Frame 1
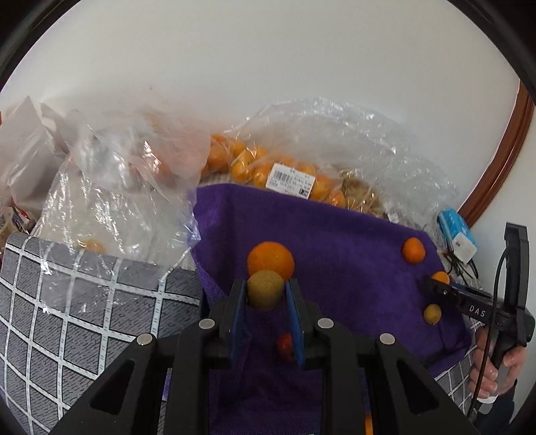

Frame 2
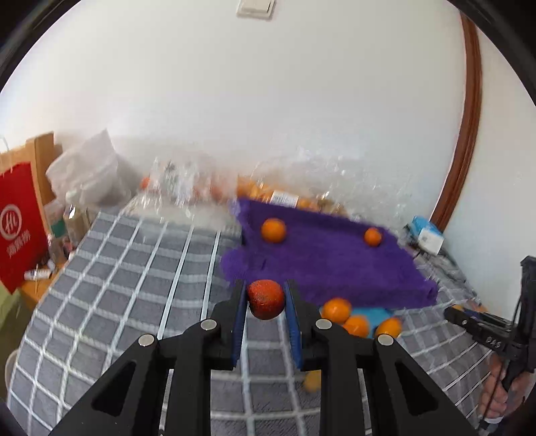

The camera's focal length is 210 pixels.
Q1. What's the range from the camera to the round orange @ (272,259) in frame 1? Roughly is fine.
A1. 6 in

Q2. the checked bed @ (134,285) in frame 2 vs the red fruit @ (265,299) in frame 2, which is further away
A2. The checked bed

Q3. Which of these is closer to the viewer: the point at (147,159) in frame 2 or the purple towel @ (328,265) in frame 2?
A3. The purple towel @ (328,265) in frame 2

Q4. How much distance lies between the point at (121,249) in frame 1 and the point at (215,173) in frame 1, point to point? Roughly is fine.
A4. 6 in

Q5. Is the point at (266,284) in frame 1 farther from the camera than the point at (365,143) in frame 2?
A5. No

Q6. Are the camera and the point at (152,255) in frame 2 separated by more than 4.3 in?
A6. Yes

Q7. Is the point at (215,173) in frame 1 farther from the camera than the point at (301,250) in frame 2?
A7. No

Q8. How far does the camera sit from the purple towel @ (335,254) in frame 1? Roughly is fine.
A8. 9 in

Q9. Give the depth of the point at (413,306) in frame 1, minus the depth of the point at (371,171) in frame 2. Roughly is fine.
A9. -13 in

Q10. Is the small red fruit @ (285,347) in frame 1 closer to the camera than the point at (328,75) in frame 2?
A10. Yes

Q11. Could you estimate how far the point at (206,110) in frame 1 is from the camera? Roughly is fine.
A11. 11 in

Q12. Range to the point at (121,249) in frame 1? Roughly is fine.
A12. 6 in

